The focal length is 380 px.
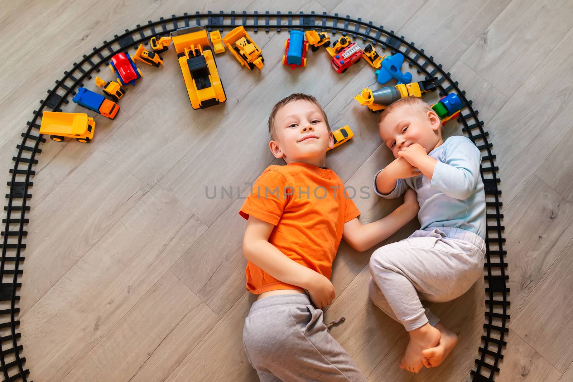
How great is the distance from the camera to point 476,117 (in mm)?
1411

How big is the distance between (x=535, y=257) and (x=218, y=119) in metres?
1.26

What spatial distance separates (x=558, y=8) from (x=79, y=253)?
2.05m

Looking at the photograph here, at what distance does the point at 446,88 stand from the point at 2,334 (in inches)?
71.2

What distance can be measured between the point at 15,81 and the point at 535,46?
2015 mm

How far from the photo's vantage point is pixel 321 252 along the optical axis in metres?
1.22

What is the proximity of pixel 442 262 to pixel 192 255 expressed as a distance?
0.84 meters

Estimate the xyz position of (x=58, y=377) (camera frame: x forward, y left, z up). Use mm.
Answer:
(1252, 759, -623)

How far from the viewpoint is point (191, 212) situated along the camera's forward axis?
1.37 meters

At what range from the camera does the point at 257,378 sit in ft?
4.17

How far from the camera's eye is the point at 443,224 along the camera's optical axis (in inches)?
49.3

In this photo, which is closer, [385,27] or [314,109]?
[314,109]

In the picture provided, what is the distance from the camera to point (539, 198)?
1.38m

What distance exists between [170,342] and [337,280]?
0.62 metres

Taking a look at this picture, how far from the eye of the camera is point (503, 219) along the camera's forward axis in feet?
4.52

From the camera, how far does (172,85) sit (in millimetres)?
1443

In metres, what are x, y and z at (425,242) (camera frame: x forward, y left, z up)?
(1.20, -0.45, -0.16)

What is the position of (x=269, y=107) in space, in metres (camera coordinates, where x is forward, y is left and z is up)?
(1.43, 0.06, 0.32)

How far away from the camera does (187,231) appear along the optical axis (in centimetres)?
136
